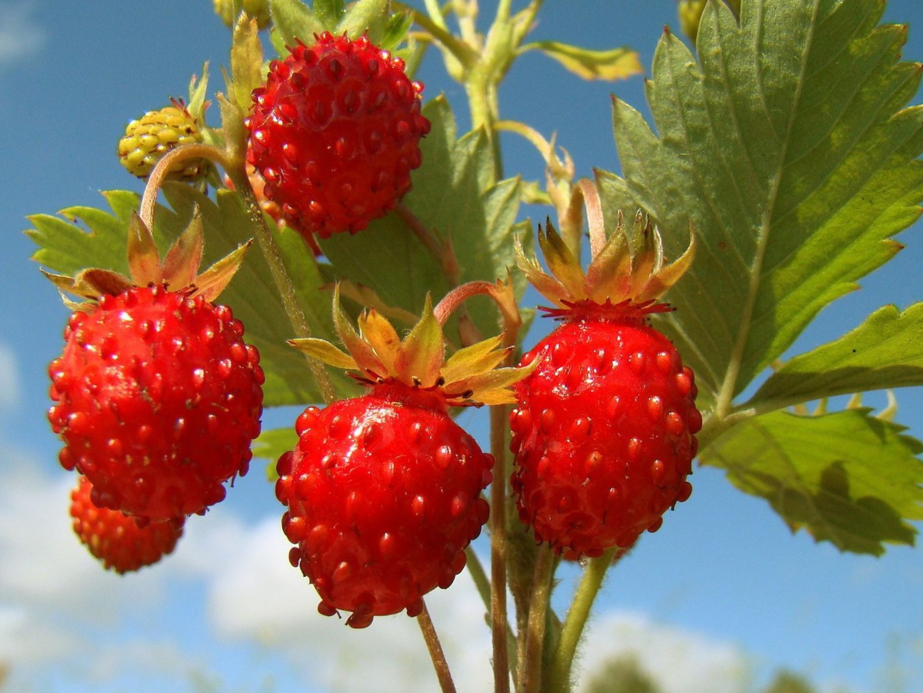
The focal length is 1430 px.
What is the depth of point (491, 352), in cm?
8.9
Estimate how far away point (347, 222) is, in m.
0.102
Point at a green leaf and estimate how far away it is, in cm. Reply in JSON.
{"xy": [220, 241], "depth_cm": 10.6}
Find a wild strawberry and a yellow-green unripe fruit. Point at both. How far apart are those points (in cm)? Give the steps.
Wild strawberry: pixel (602, 402), depth ≈ 8.7 cm
Yellow-green unripe fruit: pixel (160, 142), depth ≈ 10.3 cm
Gap across the image ≈ 3.5 cm
Depth gap = 10.3 - 8.7 = 1.6 cm
Distance = √(gap across the image² + depth gap²) = √(3.5² + 1.6²) = 3.8 cm
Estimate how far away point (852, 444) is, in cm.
12.1
